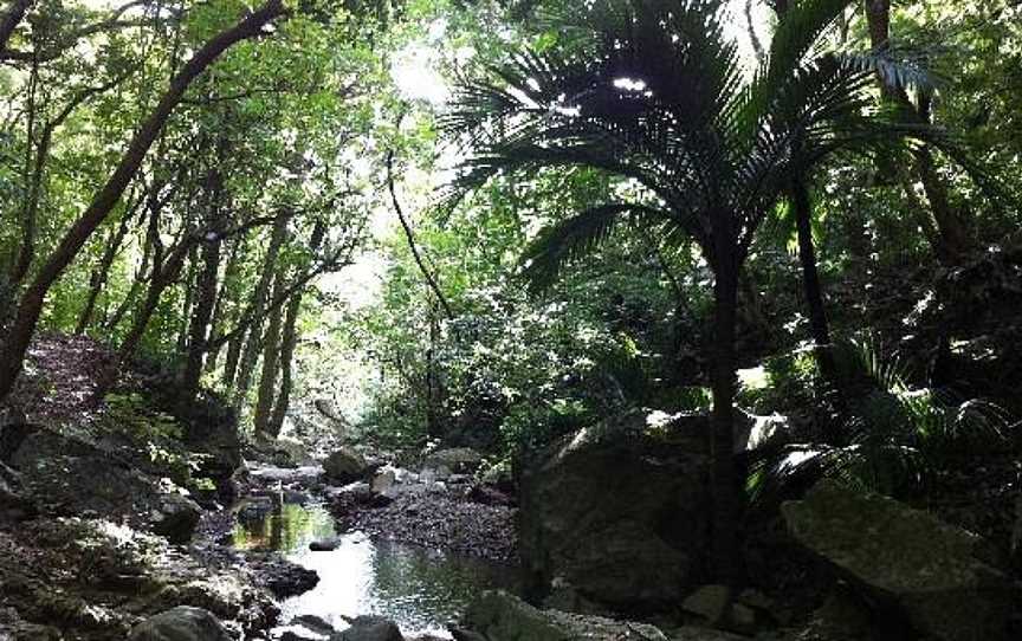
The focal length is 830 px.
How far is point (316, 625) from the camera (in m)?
6.984
